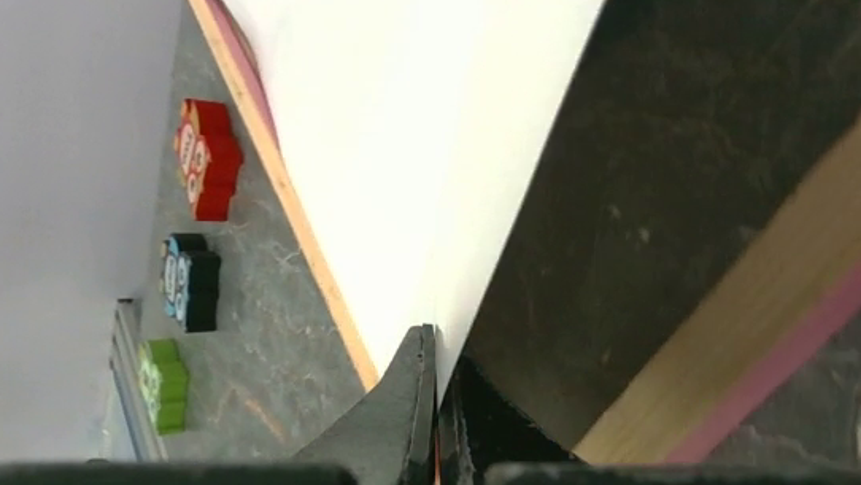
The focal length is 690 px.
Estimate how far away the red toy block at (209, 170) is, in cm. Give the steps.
Actual span: about 7.0 cm
Edge pixels: (209, 102), (209, 221)
Span in the image = 221 - 102 = 119 px
Distance = focal length * actual span / span in the image = 690 * 7.0 / 119 = 40.6 cm
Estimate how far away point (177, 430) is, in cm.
48.4
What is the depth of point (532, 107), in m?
0.19
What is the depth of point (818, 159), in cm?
12.9
